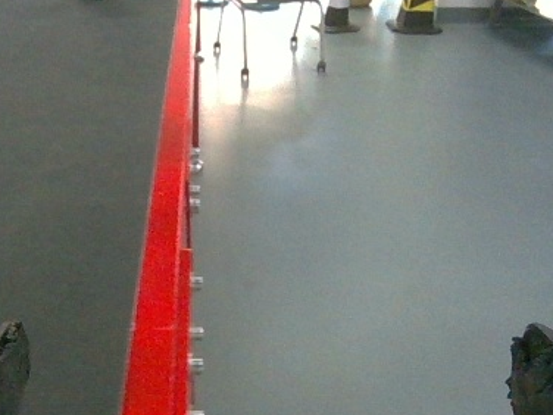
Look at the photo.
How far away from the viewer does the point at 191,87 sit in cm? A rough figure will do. Roughly 78 centimetres.
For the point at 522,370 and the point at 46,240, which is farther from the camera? The point at 46,240.
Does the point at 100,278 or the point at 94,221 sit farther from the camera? The point at 94,221.
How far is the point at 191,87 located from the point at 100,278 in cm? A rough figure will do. Roughly 40 centimetres.
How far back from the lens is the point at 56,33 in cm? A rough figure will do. Roughly 102 centimetres.
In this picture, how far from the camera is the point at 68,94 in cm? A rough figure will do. Roughly 79 centimetres.
